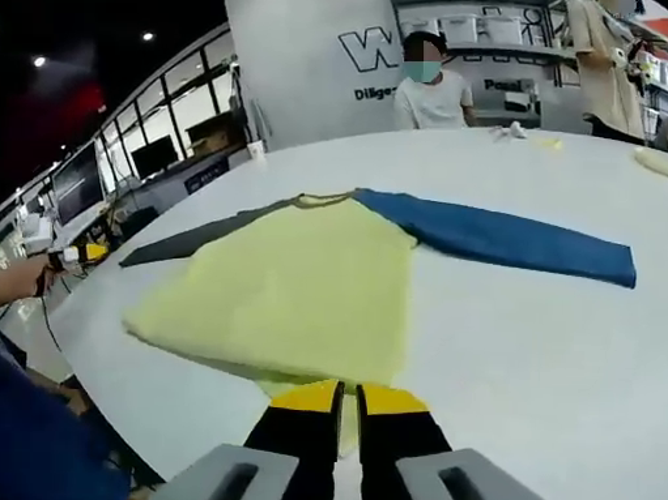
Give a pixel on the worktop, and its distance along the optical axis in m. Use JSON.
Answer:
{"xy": [535, 347], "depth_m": 0.164}

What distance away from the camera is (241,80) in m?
2.442

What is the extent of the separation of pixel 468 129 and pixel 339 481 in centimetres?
107.1

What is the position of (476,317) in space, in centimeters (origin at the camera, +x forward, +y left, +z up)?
(20.8, -12.1, -5.8)

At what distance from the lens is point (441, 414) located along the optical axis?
0.148 metres

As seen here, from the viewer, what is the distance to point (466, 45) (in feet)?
4.762

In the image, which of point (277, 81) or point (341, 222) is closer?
point (341, 222)

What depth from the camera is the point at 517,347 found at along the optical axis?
17.0 cm

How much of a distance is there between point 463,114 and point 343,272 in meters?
1.663

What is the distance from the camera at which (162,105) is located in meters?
3.463

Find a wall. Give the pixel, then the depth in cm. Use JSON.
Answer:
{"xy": [339, 47], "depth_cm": 221.2}

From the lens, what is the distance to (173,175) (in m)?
2.097

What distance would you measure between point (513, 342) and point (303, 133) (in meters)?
2.950

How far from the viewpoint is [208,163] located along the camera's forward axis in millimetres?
2353

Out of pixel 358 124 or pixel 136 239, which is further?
pixel 358 124

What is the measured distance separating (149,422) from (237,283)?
201 millimetres

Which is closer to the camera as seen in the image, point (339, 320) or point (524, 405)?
point (524, 405)

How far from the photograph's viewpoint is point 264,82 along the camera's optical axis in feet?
8.133

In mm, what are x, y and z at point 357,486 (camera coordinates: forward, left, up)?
(119, -13, -141)
